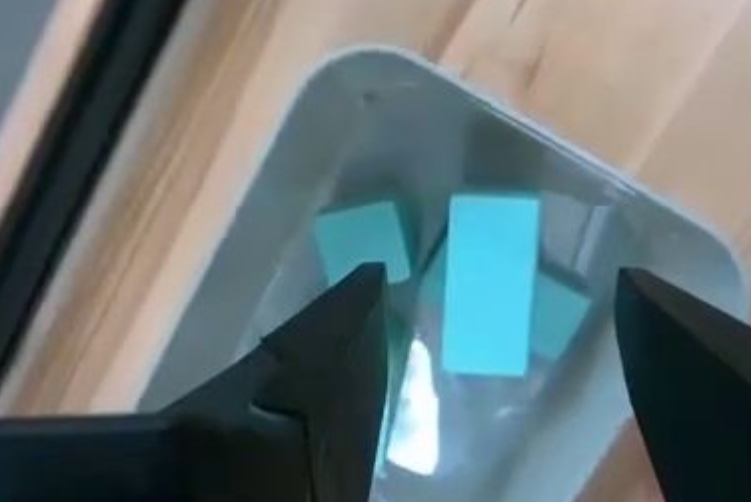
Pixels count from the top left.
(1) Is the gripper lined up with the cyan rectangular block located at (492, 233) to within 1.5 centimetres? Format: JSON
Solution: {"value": false}
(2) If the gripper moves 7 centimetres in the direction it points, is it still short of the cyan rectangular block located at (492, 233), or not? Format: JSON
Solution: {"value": true}
